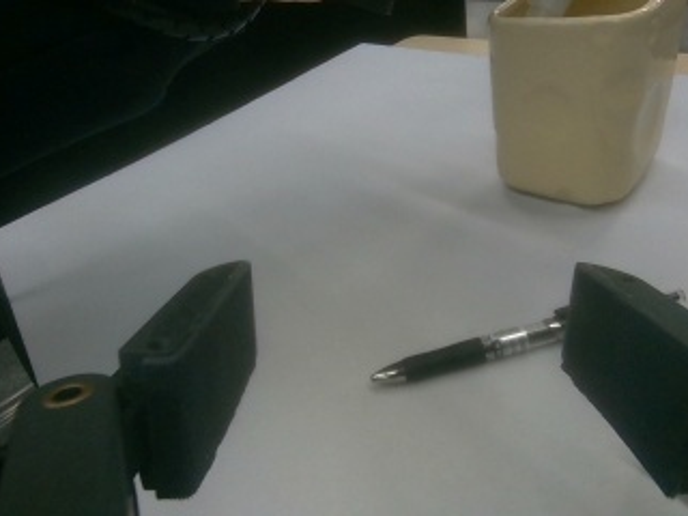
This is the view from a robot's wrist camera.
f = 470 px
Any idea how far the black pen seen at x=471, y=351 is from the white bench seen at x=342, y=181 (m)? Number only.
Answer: 0.201
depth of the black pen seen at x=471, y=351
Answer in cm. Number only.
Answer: 21.3
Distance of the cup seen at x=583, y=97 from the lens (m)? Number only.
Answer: 0.231
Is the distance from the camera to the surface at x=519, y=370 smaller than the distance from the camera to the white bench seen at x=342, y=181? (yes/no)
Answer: yes
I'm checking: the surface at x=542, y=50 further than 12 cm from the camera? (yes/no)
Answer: yes
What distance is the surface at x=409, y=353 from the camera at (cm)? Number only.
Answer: 23.2
